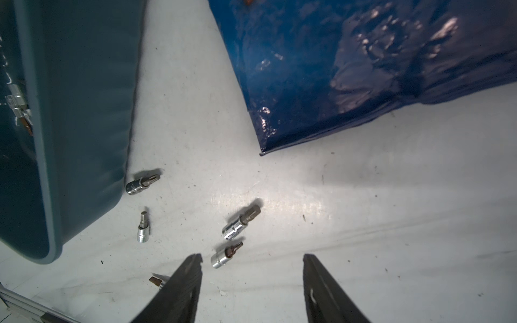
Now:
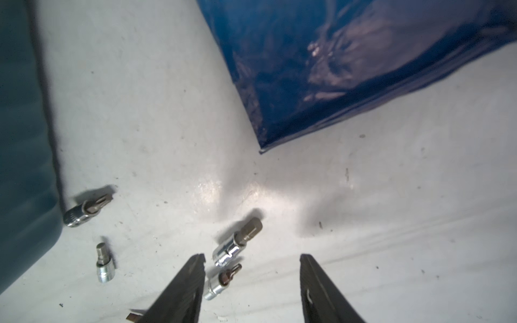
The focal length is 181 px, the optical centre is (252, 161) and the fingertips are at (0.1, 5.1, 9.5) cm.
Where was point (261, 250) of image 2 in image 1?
[259, 233]
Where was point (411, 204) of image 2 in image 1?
[371, 208]
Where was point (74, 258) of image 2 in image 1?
[121, 222]
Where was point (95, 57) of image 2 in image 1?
[168, 86]
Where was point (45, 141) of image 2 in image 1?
[127, 134]
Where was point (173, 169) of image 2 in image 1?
[204, 162]
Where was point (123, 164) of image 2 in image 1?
[171, 154]
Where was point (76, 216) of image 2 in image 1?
[134, 186]
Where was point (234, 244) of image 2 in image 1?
[239, 222]
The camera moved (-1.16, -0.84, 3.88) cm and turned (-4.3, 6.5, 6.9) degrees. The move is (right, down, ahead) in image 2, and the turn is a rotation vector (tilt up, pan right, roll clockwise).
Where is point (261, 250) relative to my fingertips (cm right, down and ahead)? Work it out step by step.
Same point in image 1: (259, 233)
Lens distortion: small
With the camera's turn undone = (259, 233) rotated by (4.3, -6.5, -6.9) degrees = (246, 218)
Parallax in y = 218 - 250 = -32 px
Pixels from centre = 218 - 161 = 57 px
Depth = (focal length · move down - pixels from centre · move ahead) / parallax = (181 · (-0.84) - 57 · 3.88) / (-32) = (-152.04 - 221.16) / (-32) = -373.2 / (-32) = 11.7 cm
Right of the camera ≈ 0.6 cm
Down from the camera ≈ 5.4 cm
Offset = (right, down, depth) - fingertips = (0.6, 5.4, 11.7) - (0.1, 5.1, 9.5) = (0.5, 0.3, 2.2) cm
Between the fingers? no
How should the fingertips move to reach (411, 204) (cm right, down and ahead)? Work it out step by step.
Same point in image 1: (371, 208)
Lens distortion: small
With the camera's turn undone = (371, 208) rotated by (4.3, -6.5, -6.9) degrees = (346, 179)
Parallax in x = 346 - 411 = -65 px
Pixels from centre = 346 - 252 = 94 px
Depth = (focal length · move right - pixels from centre · move ahead) / parallax = (181 · (-1.16) - 94 · 3.88) / (-65) = (-209.96 - 364.72) / (-65) = -574.68 / (-65) = 8.8 cm
Right of the camera ≈ 7.8 cm
Down from the camera ≈ 1.9 cm
Offset = (right, down, depth) - fingertips = (7.8, 1.9, 8.8) - (0.1, 5.1, 9.5) = (7.7, -3.2, -0.7) cm
Between the fingers? no
